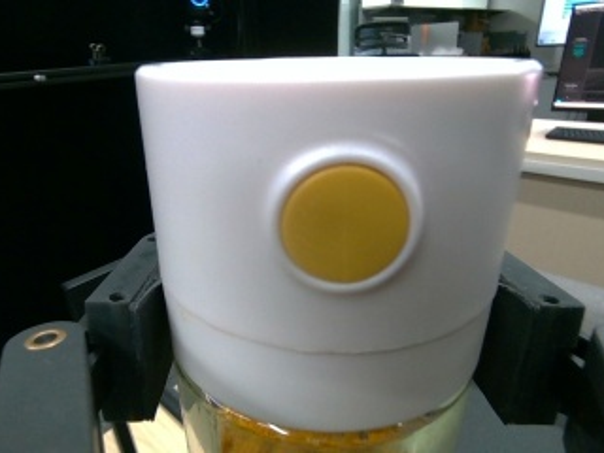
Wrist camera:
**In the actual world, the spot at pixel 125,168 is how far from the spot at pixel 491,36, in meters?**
7.30 m

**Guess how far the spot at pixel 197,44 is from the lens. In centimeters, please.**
132 cm

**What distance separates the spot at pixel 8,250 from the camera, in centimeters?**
101 cm

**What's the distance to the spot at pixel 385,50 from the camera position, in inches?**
101 in

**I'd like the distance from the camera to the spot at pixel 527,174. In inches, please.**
56 in

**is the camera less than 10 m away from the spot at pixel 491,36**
Yes

